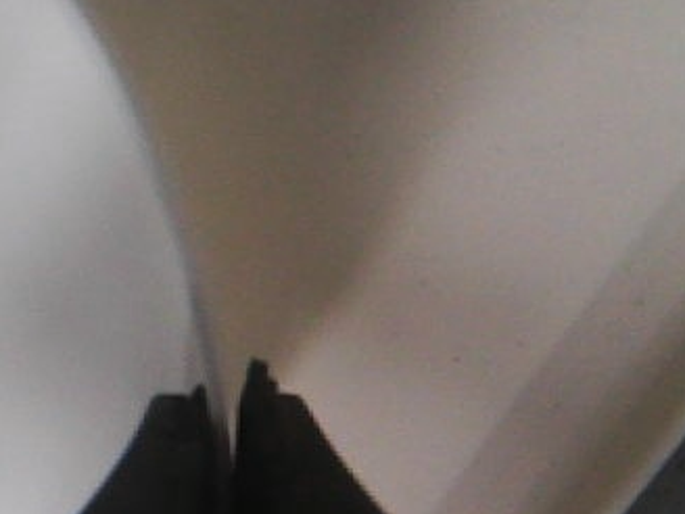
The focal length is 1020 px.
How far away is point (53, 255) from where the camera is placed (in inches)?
6.00

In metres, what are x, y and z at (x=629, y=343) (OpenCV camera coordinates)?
(0.044, 0.013, 0.163)

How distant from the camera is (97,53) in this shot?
0.150 metres

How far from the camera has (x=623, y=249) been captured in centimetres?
16.2

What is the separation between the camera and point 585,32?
158 mm

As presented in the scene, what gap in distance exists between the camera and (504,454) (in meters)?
0.168

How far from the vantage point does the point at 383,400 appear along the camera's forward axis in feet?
0.556

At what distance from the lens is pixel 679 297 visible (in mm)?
161

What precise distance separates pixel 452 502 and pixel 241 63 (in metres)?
0.079

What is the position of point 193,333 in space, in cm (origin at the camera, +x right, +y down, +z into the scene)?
(-2.2, 1.1, 15.1)

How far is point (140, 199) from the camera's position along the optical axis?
0.488 feet

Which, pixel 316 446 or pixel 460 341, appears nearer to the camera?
pixel 316 446

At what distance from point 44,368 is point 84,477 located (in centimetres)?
1.8

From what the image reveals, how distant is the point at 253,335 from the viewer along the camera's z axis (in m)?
0.170

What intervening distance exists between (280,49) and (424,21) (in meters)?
0.023

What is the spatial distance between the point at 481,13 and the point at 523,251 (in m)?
0.037

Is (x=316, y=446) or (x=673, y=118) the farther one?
(x=673, y=118)

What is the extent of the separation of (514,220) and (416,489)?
0.047m

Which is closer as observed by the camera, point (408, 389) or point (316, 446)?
point (316, 446)

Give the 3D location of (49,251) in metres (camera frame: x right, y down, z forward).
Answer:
(-0.045, -0.001, 0.153)

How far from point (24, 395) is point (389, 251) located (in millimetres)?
62
